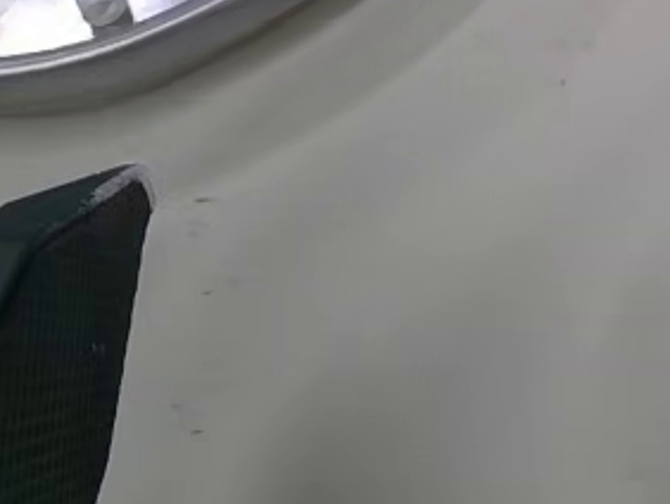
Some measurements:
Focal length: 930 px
Input: Compute the depth of the spot at (614, 72) in camera coordinates.
Output: Looks like 148 mm.
Input: Camera distance of the spot at (117, 124)?
Output: Depth: 148 mm.
Input: Estimate, in the real 3D scene, the distance from the spot at (112, 238) to the spot at (281, 360).
Output: 47 mm
Input: Estimate the true distance between the spot at (452, 334) and the spot at (74, 379).
Output: I'd say 66 mm.
Input: How far into the scene is the spot at (46, 267), counting from the camera?
Output: The depth is 75 mm.
Input: If you measured from the camera, would the spot at (112, 238) or the spot at (452, 334) be closer?
Output: The nearer one is the spot at (112, 238).
Input: which is nearer, the spot at (281, 360) or the spot at (74, 379)
Output: Going with the spot at (74, 379).
Input: What's the straight distance from the spot at (46, 267) over to the spot at (614, 72)?
Output: Around 105 mm, point to point.
